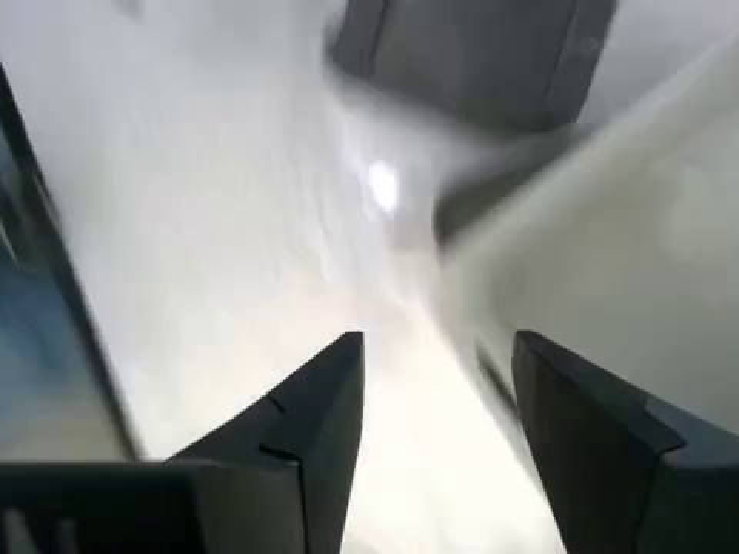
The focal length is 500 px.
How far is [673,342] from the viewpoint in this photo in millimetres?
333

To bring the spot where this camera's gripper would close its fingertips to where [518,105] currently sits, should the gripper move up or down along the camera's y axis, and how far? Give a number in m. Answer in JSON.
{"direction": "up", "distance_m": 0.132}

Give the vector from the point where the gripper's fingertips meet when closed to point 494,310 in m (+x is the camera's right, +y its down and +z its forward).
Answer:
(0.071, 0.005, 0.243)

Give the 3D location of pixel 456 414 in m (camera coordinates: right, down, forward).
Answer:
(0.065, 0.102, 0.368)

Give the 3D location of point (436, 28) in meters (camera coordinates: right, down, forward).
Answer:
(0.045, -0.164, 0.329)

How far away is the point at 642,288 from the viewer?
33.2 cm

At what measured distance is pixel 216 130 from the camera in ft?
1.202

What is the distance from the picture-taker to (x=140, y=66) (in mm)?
369

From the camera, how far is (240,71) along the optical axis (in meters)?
0.357

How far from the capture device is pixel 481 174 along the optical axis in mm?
339

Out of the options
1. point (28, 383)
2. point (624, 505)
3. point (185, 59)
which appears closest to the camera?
point (624, 505)

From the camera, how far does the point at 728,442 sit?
61mm

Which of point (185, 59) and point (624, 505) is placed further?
point (185, 59)

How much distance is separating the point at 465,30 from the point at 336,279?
0.190 meters

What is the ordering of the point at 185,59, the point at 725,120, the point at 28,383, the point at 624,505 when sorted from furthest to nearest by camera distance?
1. the point at 28,383
2. the point at 185,59
3. the point at 725,120
4. the point at 624,505

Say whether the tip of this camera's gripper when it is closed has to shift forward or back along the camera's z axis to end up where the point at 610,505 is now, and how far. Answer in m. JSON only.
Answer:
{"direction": "back", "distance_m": 0.039}

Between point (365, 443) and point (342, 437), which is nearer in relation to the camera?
point (342, 437)

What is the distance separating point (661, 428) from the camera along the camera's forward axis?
0.211ft

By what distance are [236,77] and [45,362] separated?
27.5cm

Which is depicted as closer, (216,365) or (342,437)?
(342,437)

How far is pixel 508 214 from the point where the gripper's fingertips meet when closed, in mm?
252

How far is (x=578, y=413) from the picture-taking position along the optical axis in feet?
0.253

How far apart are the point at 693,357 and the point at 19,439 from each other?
533 millimetres

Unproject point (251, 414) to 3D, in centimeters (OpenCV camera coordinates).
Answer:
(-1.6, 1.9, 7.0)

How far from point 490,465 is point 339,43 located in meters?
0.319

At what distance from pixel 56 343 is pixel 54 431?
0.077m

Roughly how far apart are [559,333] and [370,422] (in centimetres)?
15.4
